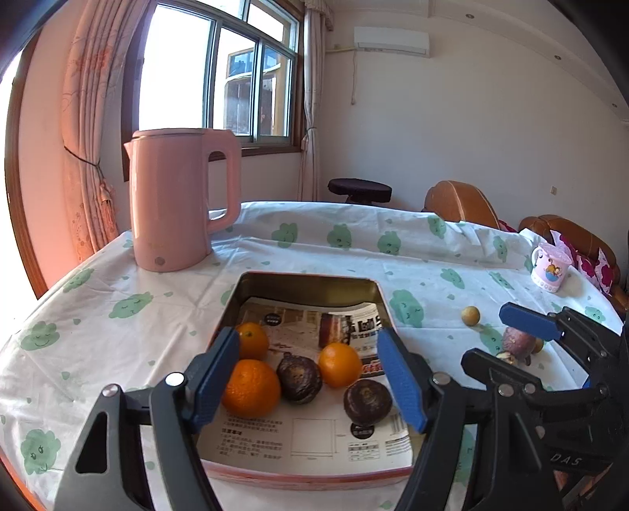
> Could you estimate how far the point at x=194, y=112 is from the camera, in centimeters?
106.1
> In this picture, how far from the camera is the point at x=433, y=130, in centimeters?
189.7
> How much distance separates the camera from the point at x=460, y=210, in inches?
46.4
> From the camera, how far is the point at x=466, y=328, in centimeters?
25.0
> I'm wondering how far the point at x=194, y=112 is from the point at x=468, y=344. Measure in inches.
61.1
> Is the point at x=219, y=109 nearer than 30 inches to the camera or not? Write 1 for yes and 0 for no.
0
